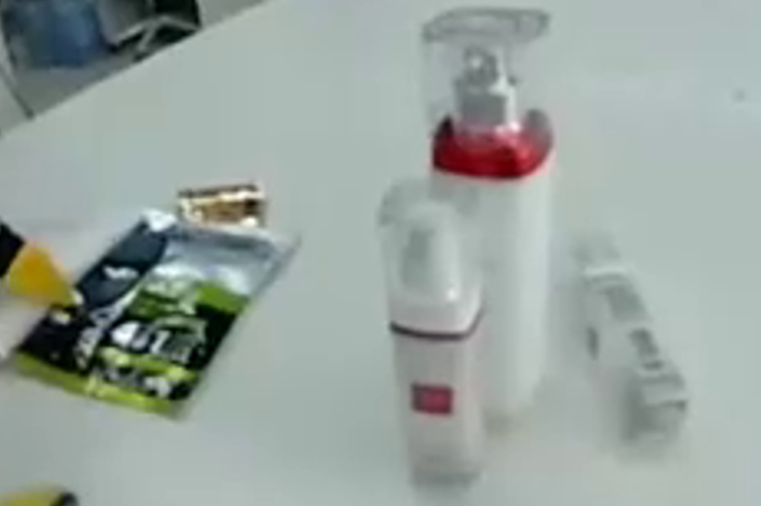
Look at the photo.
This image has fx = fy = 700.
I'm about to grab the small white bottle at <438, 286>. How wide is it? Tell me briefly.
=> The real width of the small white bottle at <438, 286> is roughly 2.9 cm.
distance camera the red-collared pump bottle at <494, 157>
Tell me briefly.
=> The distance from the camera to the red-collared pump bottle at <494, 157> is 22.7 cm.
